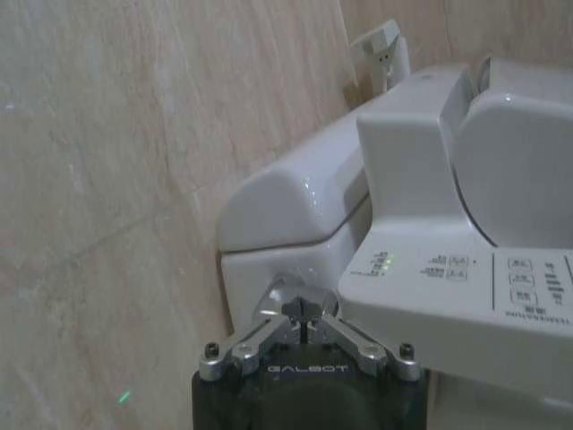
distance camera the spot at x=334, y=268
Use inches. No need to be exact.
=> 12 inches.
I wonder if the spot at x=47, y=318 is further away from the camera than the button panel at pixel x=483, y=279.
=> Yes.
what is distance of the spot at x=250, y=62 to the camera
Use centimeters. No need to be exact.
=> 55 centimeters.
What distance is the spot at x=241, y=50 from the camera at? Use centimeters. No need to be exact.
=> 54 centimeters.
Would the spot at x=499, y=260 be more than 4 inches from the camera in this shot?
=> Yes.
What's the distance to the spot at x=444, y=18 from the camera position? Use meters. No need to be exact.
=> 0.67 meters.
